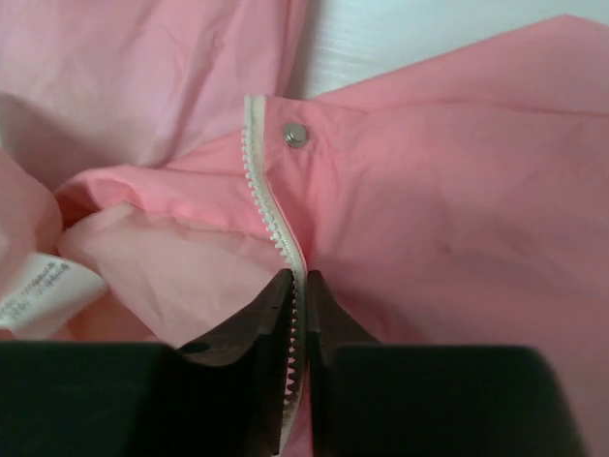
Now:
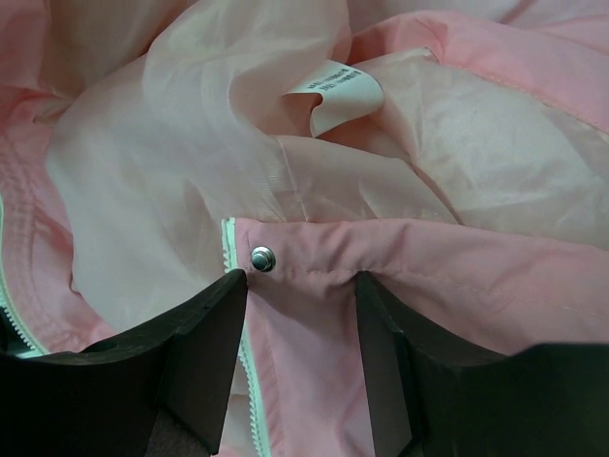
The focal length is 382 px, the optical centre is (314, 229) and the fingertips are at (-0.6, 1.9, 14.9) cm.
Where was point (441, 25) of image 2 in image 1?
[125, 184]
